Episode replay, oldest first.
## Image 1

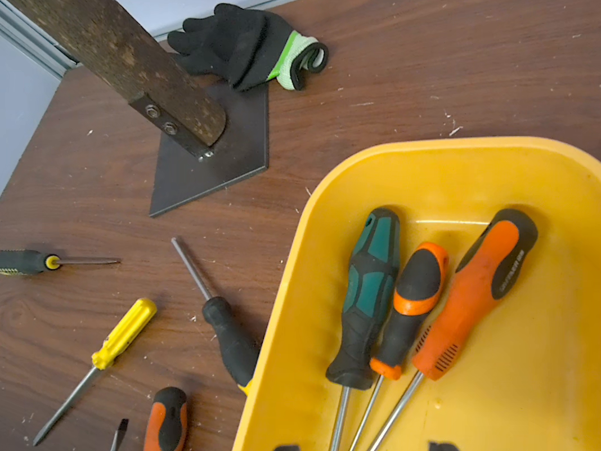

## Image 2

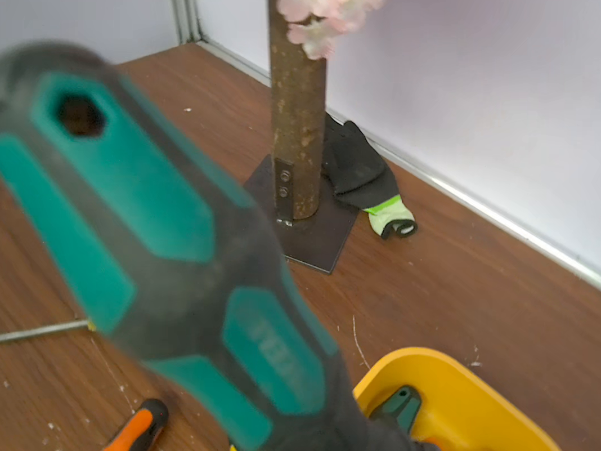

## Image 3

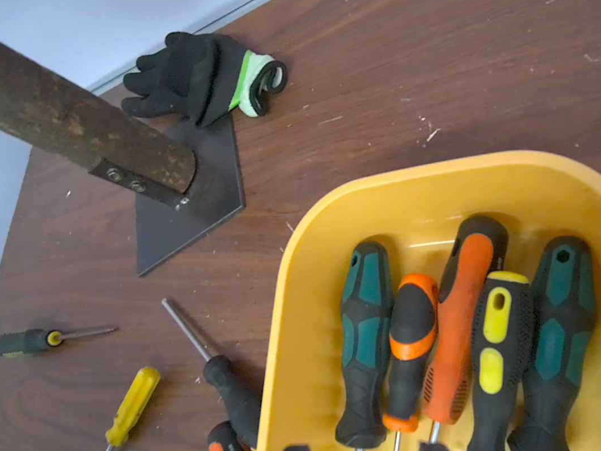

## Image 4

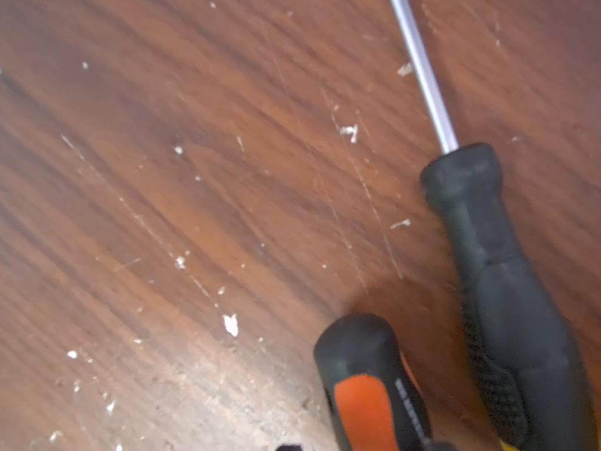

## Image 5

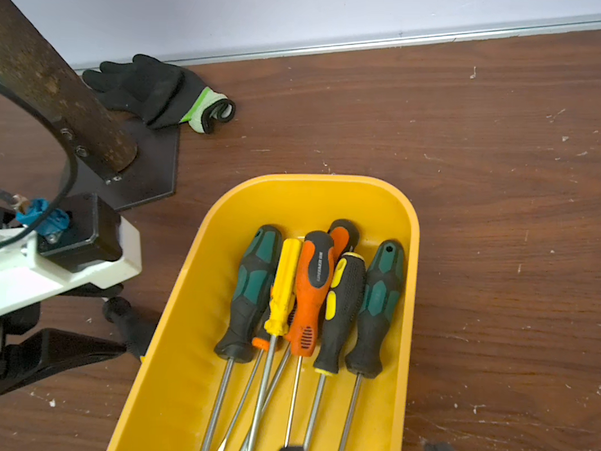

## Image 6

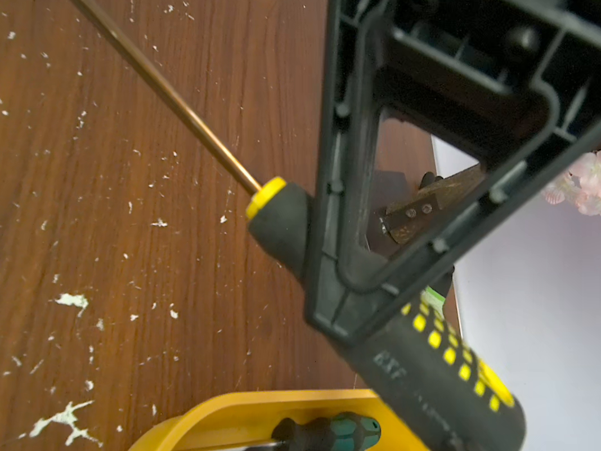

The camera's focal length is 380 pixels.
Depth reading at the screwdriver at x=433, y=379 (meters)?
Its depth is about 0.090 m.
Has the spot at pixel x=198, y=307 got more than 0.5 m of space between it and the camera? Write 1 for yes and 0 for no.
0
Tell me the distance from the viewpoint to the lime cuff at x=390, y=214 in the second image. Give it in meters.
It's 0.457 m away.
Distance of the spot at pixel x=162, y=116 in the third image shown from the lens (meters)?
I'd say 0.475 m.
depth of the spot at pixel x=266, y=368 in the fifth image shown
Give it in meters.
Depth: 0.280 m.
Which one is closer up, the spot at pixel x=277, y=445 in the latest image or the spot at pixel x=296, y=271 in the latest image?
Looks like the spot at pixel x=296, y=271 in the latest image.
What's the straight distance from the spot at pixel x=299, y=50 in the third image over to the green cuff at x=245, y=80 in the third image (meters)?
Estimated: 0.057 m.
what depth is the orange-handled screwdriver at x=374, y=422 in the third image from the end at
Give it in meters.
Somewhere near 0.089 m.
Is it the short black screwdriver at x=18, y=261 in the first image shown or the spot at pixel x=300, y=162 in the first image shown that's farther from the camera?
The short black screwdriver at x=18, y=261 in the first image shown lies farther out.
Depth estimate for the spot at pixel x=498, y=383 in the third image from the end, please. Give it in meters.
The depth is 0.088 m.
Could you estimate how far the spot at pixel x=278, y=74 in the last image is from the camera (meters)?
It's 0.475 m away.
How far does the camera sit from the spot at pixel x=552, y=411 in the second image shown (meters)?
0.318 m or so.
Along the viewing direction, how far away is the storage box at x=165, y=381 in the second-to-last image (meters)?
About 0.263 m from the camera.
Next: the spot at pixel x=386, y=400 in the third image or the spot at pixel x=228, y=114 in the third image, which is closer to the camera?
Looks like the spot at pixel x=386, y=400 in the third image.
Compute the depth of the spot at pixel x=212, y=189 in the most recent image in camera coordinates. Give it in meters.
Roughly 0.342 m from the viewpoint.
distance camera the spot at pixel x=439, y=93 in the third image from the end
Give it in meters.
I'd say 0.110 m.
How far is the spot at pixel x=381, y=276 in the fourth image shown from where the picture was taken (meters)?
0.115 m, roughly.
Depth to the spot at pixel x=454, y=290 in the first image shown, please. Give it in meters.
Looks like 0.195 m.
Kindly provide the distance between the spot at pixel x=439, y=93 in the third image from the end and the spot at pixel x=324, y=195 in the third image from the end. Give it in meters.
Roughly 0.044 m.
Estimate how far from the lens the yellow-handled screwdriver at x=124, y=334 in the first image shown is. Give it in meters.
It's about 0.352 m away.
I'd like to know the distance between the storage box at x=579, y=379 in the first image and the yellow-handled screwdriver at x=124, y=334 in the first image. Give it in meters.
Straight line: 0.345 m.
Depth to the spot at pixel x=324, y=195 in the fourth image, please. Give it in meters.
The spot at pixel x=324, y=195 in the fourth image sits about 0.119 m away.
